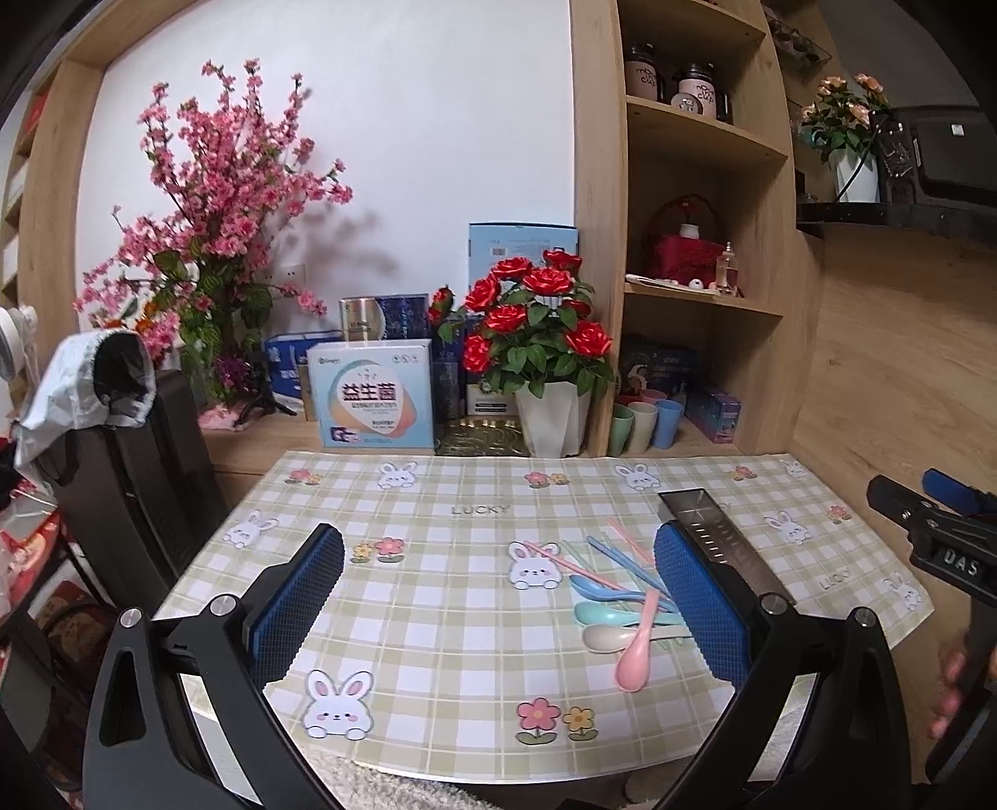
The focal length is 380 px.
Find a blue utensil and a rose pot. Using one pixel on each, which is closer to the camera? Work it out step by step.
Blue utensil: pixel (600, 546), depth ~ 52.0 cm
Rose pot: pixel (552, 420), depth ~ 75.8 cm
Comparison: 52.0 < 75.8
Closer to the camera: blue utensil
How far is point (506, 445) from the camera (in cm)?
87.8
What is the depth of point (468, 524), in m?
0.57
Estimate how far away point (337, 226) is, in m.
0.92
